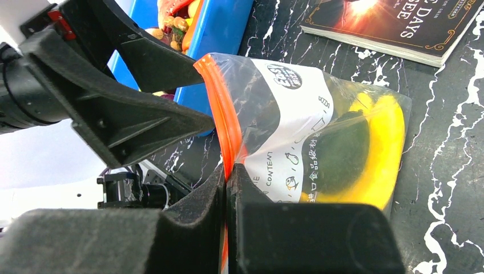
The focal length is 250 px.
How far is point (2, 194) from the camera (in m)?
0.373
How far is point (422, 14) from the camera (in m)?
0.303
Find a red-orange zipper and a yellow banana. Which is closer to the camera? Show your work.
Red-orange zipper: at (220, 109), depth ≈ 12.3 cm
Yellow banana: at (388, 148), depth ≈ 24.4 cm
Depths: 12.3 < 24.4
Closer to the camera: red-orange zipper
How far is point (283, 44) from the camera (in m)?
0.443
